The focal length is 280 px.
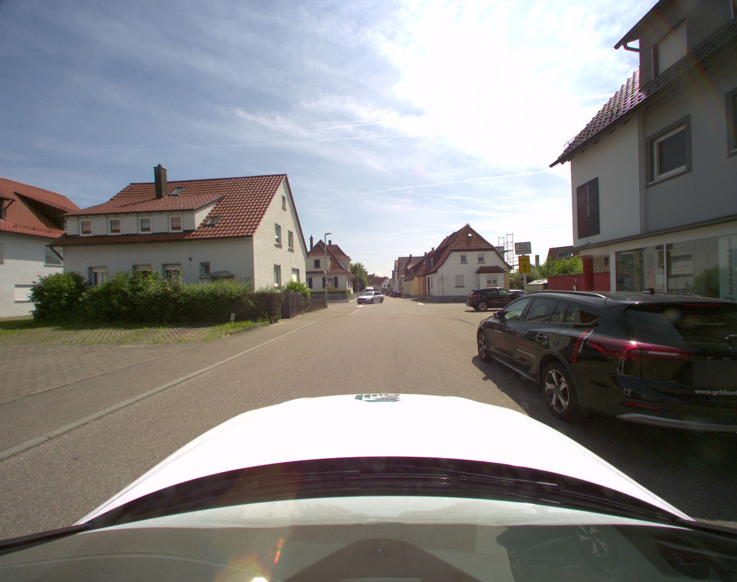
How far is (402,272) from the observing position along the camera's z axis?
78.0 m

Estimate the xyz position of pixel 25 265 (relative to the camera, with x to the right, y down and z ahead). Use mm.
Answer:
(-25819, -1729, 20440)

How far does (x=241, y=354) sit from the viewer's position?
22.4 feet

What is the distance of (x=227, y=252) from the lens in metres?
14.9

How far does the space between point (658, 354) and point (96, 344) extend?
12.4m

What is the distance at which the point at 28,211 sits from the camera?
22521 mm

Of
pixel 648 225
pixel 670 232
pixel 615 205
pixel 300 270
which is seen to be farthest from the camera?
pixel 300 270

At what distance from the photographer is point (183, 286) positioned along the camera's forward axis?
1253cm

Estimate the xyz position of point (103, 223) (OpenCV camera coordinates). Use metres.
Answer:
(-15.21, -3.64, 15.52)

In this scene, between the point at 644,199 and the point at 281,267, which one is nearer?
the point at 644,199

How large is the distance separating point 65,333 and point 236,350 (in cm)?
898

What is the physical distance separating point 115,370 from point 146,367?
0.47 meters

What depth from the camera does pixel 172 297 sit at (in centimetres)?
1230

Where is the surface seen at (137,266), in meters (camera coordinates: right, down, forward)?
(-13.22, -1.26, 15.43)

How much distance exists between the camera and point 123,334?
33.4 ft

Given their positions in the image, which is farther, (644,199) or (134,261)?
(134,261)

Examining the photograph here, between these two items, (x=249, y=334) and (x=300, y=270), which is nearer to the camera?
(x=249, y=334)

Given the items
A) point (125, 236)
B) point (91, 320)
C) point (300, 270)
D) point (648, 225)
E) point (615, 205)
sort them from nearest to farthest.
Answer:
1. point (648, 225)
2. point (615, 205)
3. point (91, 320)
4. point (125, 236)
5. point (300, 270)

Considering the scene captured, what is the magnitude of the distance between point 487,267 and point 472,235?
4330 mm

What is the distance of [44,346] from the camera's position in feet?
26.8

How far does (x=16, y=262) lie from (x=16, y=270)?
24.0 inches

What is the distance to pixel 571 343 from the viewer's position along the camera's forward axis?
3.04 meters

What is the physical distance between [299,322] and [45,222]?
26.3 metres
